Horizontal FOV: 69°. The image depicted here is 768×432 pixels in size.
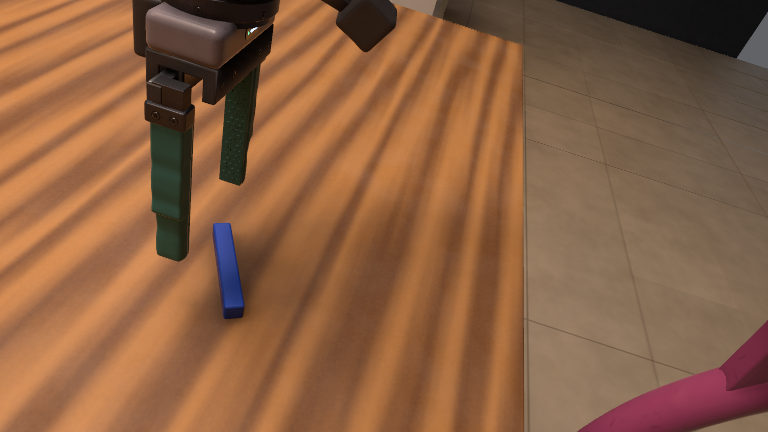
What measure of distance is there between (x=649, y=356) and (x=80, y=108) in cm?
178.7

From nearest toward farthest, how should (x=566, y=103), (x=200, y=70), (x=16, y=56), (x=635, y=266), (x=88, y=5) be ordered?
(x=200, y=70), (x=16, y=56), (x=88, y=5), (x=635, y=266), (x=566, y=103)

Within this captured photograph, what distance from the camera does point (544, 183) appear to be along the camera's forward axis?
249.0 cm

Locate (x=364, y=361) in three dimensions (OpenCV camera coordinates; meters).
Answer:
(-0.014, 0.104, 0.399)

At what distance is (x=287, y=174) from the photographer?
0.55 m

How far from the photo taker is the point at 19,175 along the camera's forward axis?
0.46 m

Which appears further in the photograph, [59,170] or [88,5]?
[88,5]

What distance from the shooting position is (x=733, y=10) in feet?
16.05

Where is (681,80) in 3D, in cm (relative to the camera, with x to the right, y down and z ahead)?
(222.4, -101.3, 418.3)

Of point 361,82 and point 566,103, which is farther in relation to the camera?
point 566,103

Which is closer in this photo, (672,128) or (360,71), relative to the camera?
(360,71)

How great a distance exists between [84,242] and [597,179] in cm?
254.9

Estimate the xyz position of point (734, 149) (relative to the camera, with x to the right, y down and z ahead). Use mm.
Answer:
(2111, -400, 3369)

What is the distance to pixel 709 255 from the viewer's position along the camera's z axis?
2.36m

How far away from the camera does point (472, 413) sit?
1.271 feet

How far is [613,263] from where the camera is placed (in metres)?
2.15

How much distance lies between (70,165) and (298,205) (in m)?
0.20

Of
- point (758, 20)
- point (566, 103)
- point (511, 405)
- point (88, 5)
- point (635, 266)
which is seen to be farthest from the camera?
point (758, 20)

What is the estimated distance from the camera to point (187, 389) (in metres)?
0.35

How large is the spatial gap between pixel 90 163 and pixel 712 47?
5832 mm

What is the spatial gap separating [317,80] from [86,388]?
1.584ft

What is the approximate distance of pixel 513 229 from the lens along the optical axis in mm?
570

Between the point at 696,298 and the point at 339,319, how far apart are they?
82.00 inches
